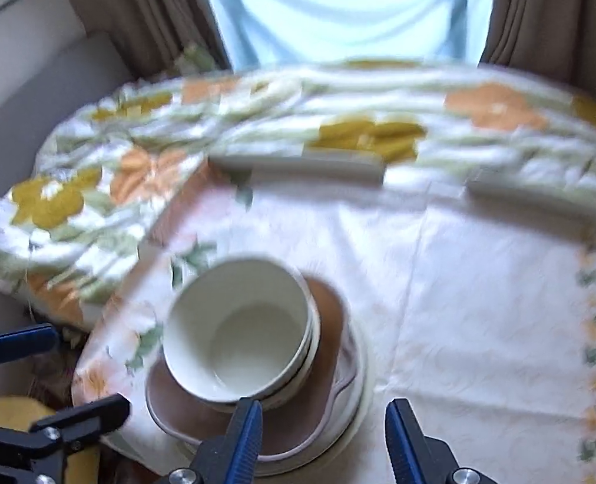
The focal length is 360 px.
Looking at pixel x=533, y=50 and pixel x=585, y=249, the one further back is pixel x=533, y=50.
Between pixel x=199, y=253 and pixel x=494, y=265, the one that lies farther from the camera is pixel x=199, y=253.
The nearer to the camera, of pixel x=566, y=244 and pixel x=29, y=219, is pixel x=566, y=244.
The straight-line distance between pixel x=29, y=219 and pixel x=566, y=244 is 105.7 centimeters.
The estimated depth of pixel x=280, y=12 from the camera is 127.0 centimeters.
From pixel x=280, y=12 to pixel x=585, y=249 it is 140.1 centimeters.
